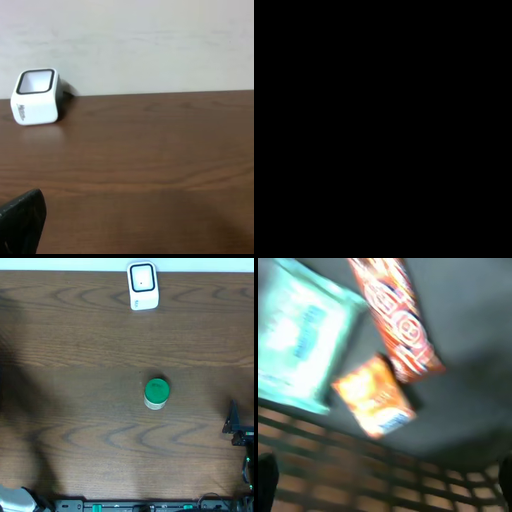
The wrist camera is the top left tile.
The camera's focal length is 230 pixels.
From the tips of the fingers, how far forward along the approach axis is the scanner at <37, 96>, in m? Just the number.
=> 0.365
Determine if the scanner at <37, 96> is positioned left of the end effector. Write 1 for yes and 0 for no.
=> 1
